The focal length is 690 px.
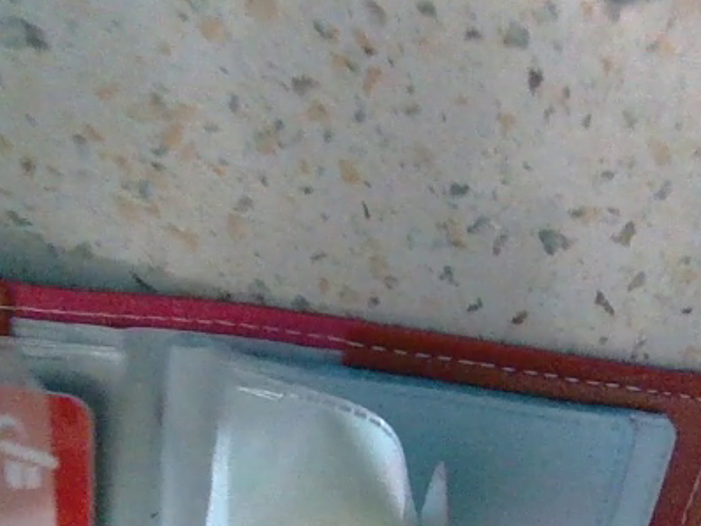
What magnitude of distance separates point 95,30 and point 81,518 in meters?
0.062

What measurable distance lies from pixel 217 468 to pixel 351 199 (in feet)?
0.134

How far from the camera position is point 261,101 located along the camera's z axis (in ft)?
0.291

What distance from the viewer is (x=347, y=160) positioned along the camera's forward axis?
3.55 inches

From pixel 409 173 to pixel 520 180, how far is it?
0.015m

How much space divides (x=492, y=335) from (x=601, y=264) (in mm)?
18

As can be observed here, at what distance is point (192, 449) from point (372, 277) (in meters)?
0.034

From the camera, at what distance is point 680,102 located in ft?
0.283

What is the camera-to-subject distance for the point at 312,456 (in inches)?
3.65

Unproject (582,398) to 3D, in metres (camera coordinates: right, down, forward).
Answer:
(0.033, 0.019, 0.095)

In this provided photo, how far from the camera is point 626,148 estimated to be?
3.47 inches

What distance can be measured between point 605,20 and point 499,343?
0.044 metres

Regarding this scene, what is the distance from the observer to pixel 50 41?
0.088 meters

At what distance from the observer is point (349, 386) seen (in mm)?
93

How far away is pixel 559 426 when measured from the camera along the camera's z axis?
9.5 centimetres

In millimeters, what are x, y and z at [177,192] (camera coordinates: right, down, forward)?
(-22, -9, 92)

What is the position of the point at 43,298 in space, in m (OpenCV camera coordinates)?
(-0.039, 0.005, 0.092)

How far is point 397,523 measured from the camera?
0.307ft
